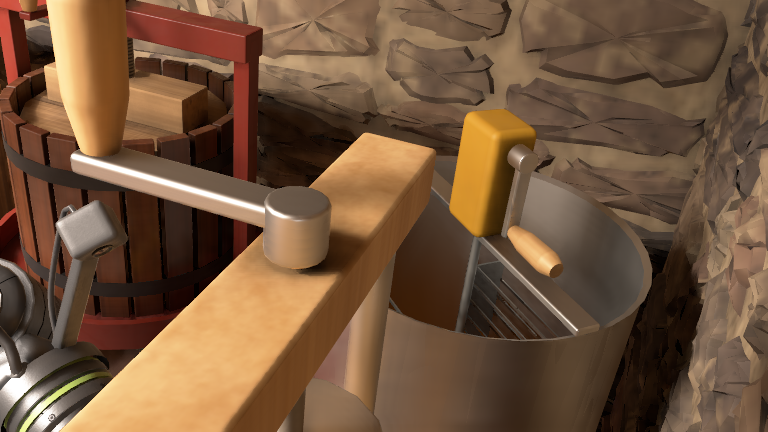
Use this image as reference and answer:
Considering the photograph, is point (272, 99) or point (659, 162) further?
point (272, 99)

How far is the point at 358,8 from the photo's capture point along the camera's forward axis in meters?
1.323

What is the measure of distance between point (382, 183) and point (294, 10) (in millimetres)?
1084

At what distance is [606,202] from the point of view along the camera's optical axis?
1.320m

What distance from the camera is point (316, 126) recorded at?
1.462m

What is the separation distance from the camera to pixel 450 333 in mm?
717

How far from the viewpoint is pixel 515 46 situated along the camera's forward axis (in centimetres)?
126.5

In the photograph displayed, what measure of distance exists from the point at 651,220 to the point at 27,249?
1.047 meters

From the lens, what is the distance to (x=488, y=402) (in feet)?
2.481

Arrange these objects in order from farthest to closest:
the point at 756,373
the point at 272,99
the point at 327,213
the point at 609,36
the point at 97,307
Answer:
the point at 272,99
the point at 609,36
the point at 97,307
the point at 756,373
the point at 327,213

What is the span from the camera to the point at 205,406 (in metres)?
0.222

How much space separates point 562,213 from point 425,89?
42.7 cm

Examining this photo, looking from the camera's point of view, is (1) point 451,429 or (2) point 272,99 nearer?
(1) point 451,429

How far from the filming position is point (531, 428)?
2.579 feet

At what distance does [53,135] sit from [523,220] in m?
0.661

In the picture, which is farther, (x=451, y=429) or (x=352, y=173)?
(x=451, y=429)

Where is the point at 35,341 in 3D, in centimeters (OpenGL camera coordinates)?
(-19.1, -6.9, -40.1)

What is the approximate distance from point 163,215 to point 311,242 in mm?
822

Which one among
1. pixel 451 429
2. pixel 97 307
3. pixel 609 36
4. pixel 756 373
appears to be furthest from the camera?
pixel 609 36

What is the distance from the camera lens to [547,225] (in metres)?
1.053

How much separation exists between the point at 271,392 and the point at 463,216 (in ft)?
2.066

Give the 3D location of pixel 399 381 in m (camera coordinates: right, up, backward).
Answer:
(0.016, -0.174, -0.770)

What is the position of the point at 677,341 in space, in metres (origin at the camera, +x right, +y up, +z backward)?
(0.384, -0.164, -0.959)
